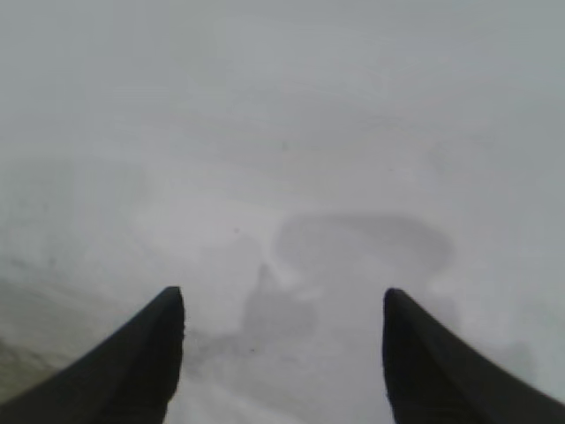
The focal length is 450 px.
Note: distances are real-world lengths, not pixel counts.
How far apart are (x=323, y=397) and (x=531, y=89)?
0.188 m

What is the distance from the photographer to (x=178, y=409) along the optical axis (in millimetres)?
235

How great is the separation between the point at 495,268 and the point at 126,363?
0.623 ft

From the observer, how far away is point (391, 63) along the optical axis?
0.250 m

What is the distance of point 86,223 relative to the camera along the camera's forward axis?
26.4 cm

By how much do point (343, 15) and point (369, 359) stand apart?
18.8 cm

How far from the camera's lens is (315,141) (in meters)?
0.249

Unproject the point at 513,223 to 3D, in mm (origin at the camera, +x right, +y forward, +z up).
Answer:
(111, 223, -10)

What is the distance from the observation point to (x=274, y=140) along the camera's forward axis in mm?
253

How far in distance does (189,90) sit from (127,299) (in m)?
0.125

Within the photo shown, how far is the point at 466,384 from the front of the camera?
0.078 meters

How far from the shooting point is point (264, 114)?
257mm

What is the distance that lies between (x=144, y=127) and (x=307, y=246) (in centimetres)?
12.1

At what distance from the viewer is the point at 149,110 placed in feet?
0.889

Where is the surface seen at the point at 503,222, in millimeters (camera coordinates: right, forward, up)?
(107, 224, -10)

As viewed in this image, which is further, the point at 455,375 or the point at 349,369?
the point at 349,369

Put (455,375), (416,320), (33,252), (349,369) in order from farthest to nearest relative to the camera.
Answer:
(33,252) > (349,369) > (416,320) > (455,375)

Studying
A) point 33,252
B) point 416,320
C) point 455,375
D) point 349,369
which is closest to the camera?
point 455,375

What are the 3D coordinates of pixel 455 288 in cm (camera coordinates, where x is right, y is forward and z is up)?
(8.3, 22.2, -4.2)

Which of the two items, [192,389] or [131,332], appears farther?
[192,389]

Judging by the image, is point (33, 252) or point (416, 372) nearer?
point (416, 372)

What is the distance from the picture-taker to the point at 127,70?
0.916 feet

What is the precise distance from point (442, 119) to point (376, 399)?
0.476ft
